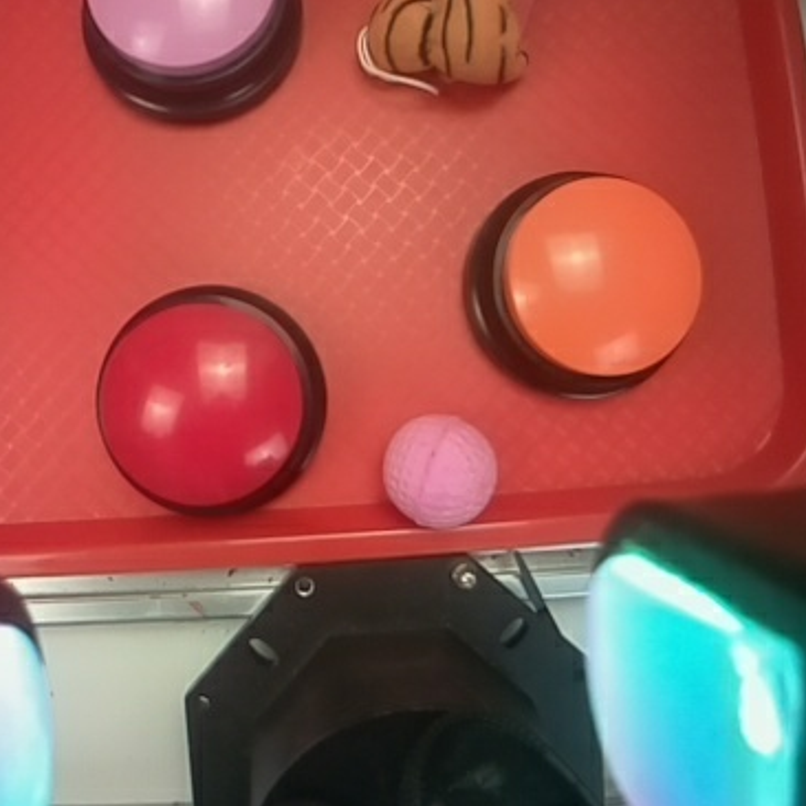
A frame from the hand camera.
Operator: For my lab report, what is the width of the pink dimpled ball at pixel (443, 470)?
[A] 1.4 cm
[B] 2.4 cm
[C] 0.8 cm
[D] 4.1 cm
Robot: [D] 4.1 cm
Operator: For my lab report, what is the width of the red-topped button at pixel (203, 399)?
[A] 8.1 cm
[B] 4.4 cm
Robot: [A] 8.1 cm
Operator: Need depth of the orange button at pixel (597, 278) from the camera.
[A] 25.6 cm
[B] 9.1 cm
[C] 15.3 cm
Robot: [A] 25.6 cm
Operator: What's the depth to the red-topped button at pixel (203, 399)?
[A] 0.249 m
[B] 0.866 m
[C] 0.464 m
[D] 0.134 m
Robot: [A] 0.249 m
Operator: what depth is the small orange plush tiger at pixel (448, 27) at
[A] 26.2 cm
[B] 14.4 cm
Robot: [A] 26.2 cm
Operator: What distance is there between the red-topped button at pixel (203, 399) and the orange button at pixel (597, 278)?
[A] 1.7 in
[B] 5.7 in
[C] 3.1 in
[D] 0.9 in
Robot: [B] 5.7 in
